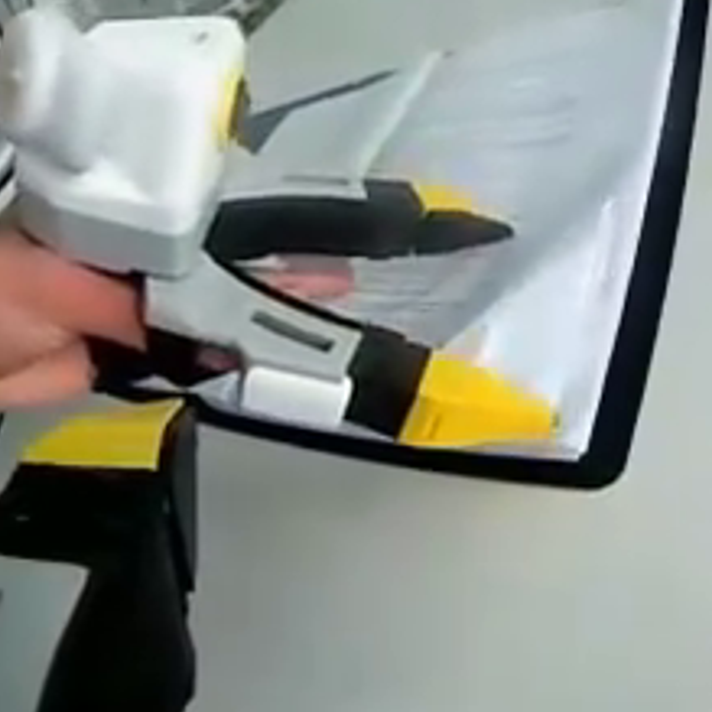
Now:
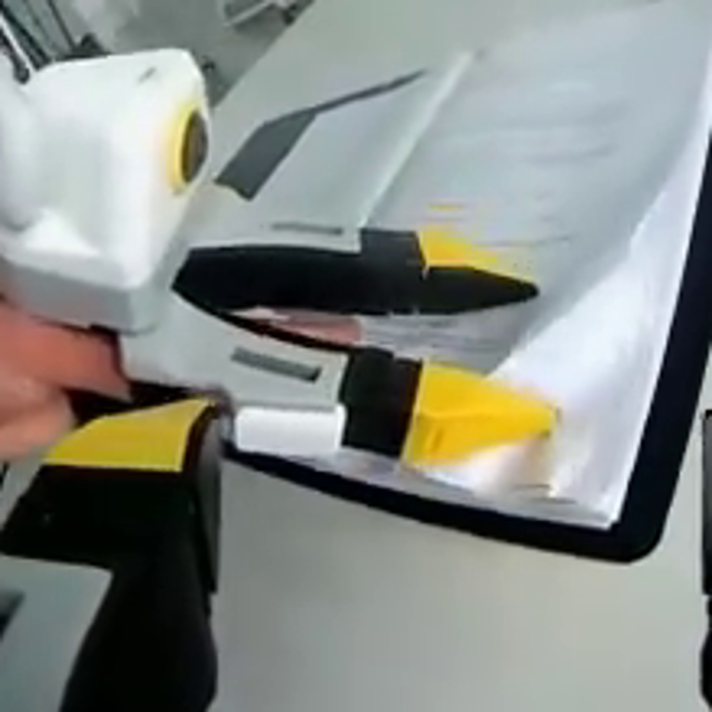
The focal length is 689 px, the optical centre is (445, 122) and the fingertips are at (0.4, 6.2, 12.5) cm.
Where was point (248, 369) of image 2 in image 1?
[264, 330]
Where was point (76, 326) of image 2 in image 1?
[112, 272]
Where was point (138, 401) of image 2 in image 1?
[146, 361]
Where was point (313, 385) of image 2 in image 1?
[325, 354]
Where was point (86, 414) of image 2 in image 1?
[98, 367]
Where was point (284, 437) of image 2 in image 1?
[289, 401]
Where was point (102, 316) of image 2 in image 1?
[144, 261]
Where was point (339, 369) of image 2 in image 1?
[352, 344]
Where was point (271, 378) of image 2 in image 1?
[284, 343]
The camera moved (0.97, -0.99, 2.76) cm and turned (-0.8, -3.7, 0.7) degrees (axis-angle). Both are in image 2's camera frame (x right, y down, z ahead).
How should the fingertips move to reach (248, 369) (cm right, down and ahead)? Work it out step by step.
Same point in image 1: (264, 330)
Lens distortion: too large to triangulate
Depth by eye ≈ 18.3 cm
Right of the camera ≈ -5.6 cm
Down from the camera ≈ 7.1 cm
From the fingertips = (right, down, depth) - fingertips = (-5.6, 7.1, 18.3) - (0.4, 6.2, 12.5) = (-6.0, 0.9, 5.8) cm
Between the fingers? no
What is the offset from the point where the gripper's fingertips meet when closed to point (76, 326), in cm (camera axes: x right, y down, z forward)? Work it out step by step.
Same point in image 1: (112, 272)
Lens distortion: too large to triangulate
Depth by eye ≈ 18.1 cm
Right of the camera ≈ -11.2 cm
Down from the camera ≈ 6.2 cm
From the fingertips = (right, down, depth) - fingertips = (-11.2, 6.2, 18.1) - (0.4, 6.2, 12.5) = (-11.6, 0.0, 5.6) cm
Between the fingers? no
